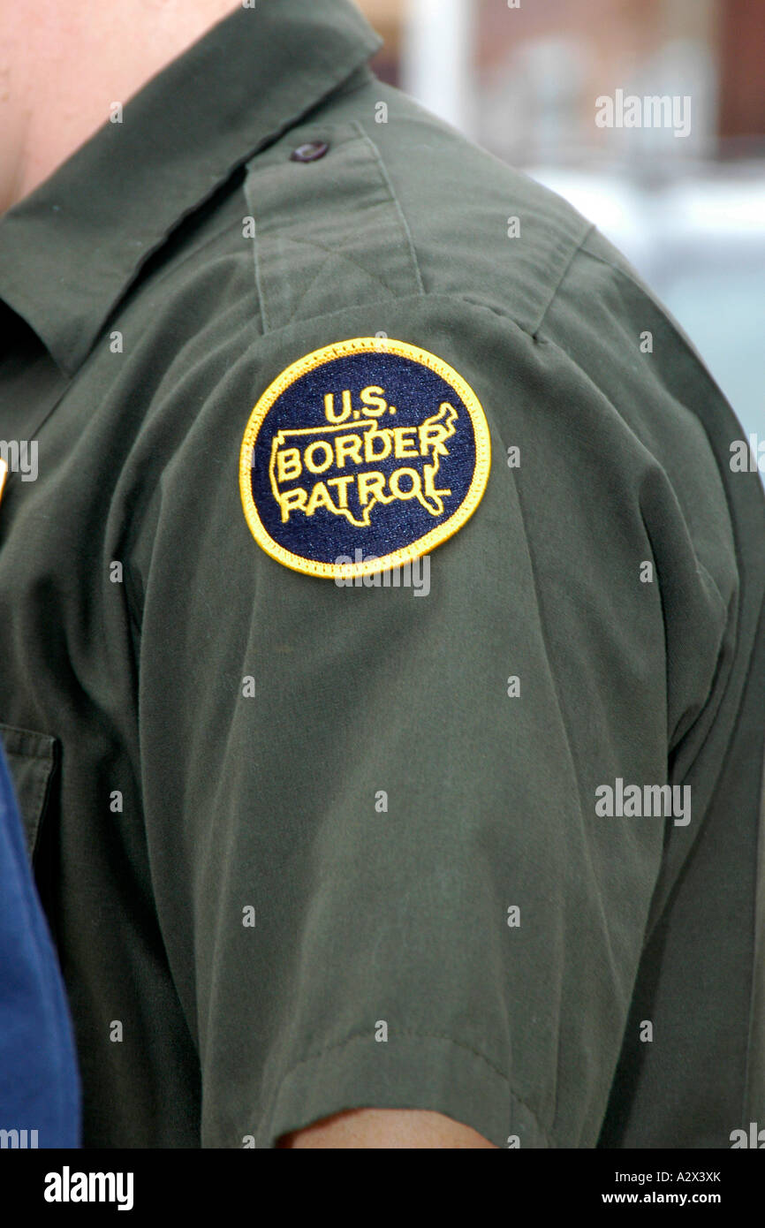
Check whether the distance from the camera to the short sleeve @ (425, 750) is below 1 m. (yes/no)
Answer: Yes
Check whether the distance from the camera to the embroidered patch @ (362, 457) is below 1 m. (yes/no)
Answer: Yes
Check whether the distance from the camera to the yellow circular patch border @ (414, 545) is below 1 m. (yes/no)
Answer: Yes
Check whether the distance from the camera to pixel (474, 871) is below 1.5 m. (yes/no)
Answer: Yes
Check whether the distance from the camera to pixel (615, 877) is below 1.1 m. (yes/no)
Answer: Yes
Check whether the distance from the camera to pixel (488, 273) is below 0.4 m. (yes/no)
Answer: No
